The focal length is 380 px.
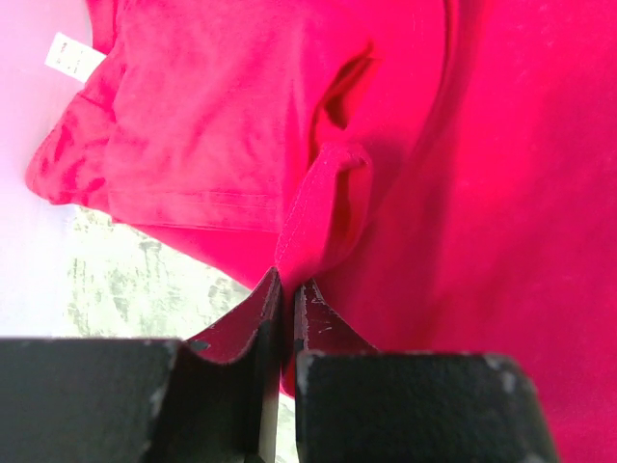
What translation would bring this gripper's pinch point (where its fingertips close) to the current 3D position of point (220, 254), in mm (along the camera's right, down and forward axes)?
(-47, -5, 83)

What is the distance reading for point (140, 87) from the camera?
0.873 ft

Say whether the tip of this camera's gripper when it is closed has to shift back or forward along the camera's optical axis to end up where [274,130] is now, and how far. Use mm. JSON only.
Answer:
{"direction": "forward", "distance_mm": 64}

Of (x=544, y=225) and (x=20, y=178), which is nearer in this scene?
(x=544, y=225)

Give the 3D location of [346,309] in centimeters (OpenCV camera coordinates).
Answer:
(1.7, 3.2, 16.1)

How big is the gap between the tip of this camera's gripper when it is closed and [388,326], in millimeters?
51

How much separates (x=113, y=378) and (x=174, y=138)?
0.792 ft

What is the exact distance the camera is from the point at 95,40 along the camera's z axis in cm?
30.2

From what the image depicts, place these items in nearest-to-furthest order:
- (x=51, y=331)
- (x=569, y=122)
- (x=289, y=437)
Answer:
(x=289, y=437), (x=569, y=122), (x=51, y=331)

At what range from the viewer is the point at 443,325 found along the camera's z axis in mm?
166

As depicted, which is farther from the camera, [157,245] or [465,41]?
[157,245]

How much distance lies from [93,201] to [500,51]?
0.285 m

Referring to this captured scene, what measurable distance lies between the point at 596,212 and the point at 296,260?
12.2 centimetres

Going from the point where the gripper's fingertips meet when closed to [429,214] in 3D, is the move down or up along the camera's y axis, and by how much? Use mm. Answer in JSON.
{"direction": "up", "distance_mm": 26}

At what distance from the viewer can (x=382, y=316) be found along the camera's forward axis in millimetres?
166

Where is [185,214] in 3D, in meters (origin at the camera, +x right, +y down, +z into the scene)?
(-0.079, -0.013, 0.246)

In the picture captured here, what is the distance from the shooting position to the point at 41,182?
29.2 centimetres

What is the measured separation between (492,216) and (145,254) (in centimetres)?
23.8

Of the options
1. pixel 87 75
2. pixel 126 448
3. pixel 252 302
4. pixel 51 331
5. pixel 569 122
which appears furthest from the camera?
pixel 51 331

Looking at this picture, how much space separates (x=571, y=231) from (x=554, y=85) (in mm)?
60

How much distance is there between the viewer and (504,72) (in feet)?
0.512

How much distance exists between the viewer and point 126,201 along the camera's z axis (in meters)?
0.274

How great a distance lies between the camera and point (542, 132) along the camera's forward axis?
153 mm

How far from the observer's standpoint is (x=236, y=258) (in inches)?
8.85

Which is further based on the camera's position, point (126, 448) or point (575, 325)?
point (575, 325)

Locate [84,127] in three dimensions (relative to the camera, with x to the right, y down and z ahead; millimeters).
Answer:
(-167, -80, 281)

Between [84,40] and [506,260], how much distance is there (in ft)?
1.138
